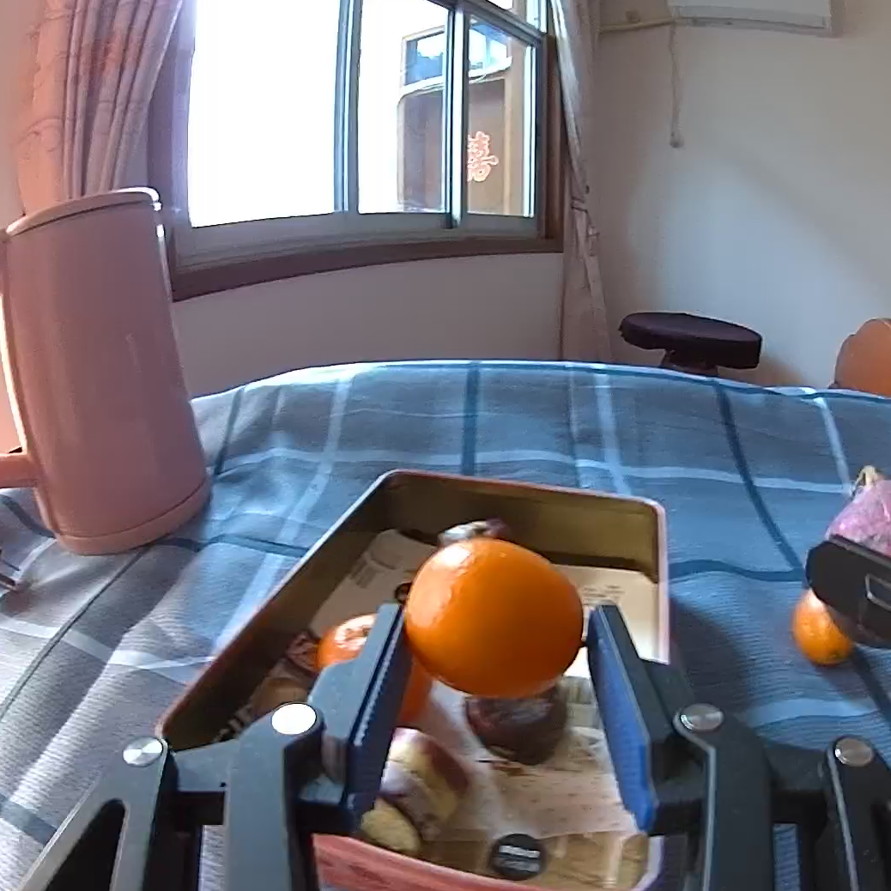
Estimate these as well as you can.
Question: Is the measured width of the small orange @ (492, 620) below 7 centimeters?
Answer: yes

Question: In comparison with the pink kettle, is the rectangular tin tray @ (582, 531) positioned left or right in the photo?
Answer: right

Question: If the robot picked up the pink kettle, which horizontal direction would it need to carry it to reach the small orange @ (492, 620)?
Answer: right

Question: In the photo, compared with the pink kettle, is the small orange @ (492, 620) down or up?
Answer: down

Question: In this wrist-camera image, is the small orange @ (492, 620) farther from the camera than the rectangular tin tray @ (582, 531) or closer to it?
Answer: closer

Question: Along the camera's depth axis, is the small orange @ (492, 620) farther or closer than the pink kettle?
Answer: closer

